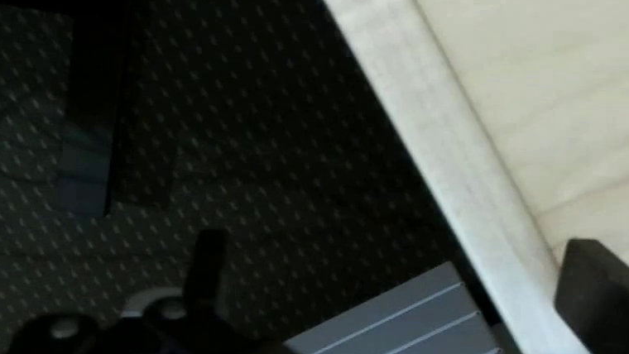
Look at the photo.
What's the 3D distance the surface at (262, 328) to the surface at (128, 212)? 10.5 inches
Which would the camera see as farther away: the surface at (376, 343) or the surface at (262, 328)? The surface at (262, 328)
how far apart the surface at (376, 343) and the surface at (120, 208) 18.5 inches
